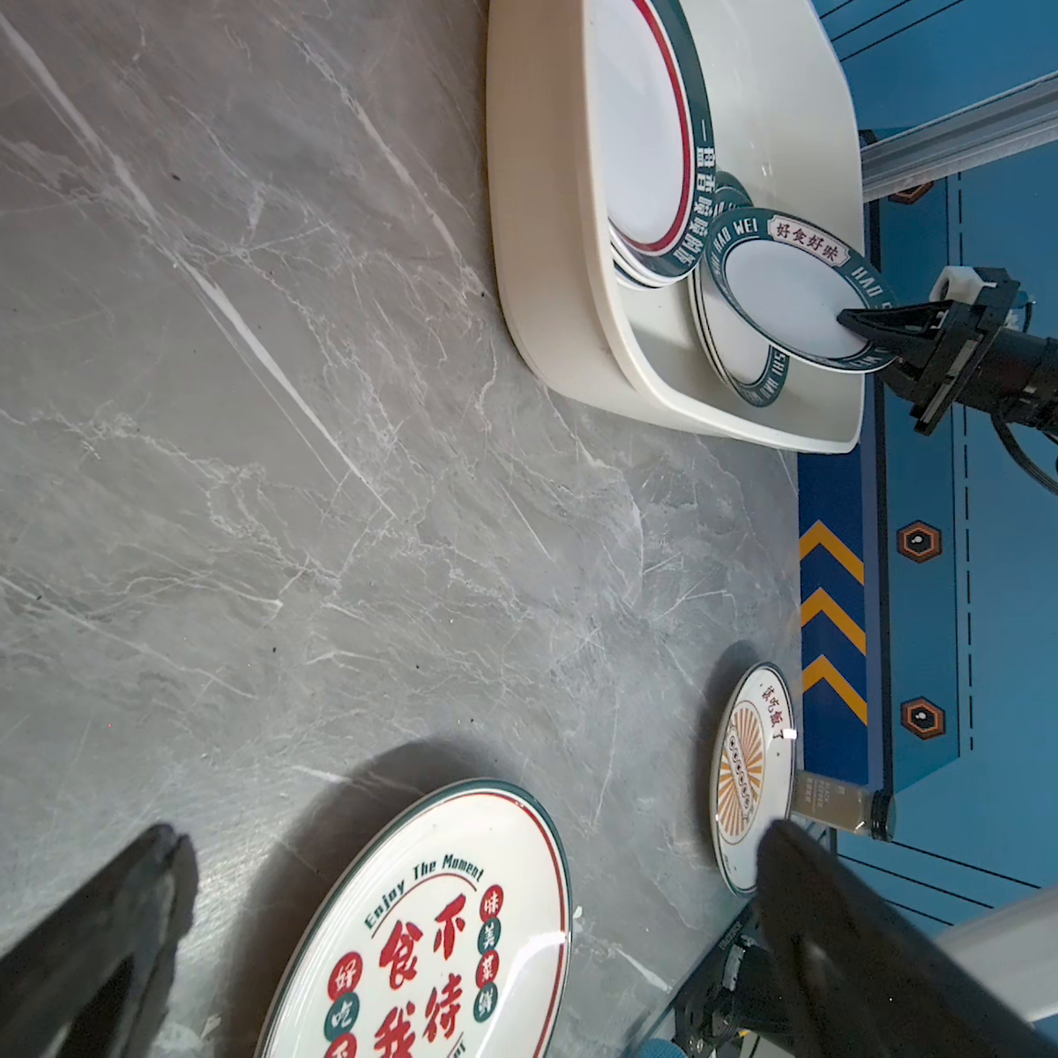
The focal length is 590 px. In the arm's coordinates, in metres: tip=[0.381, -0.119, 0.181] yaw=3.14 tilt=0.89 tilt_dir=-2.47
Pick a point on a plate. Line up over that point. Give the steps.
Plate: at (427, 967)
Going straight down, the gripper lands at: (143, 685)
Error right in the image ≈ 0.133 m
Error up in the image ≈ -0.153 m
Image right, in the arm's axes = (cos(yaw), sin(yaw)) = (cos(3.14), sin(3.14)) = (-1.000, 0.002)
Image up, in the arm's axes = (-sin(yaw), cos(yaw)) = (-0.002, -1.000)
Move = error right × image right + error up × image up = 0.133 × (-1.000, 0.002) + (-0.153) × (-0.002, -1.000) = (-0.133, 0.153) m
New position = tip + move = (0.381, -0.119) + (-0.133, 0.153) = (0.248, 0.034) m
Distance to move = √((-0.133)² + 0.153²) = 0.203 m
Lined up before the move (within 0.02 m)? 0.203 ≥ 0.02, so no
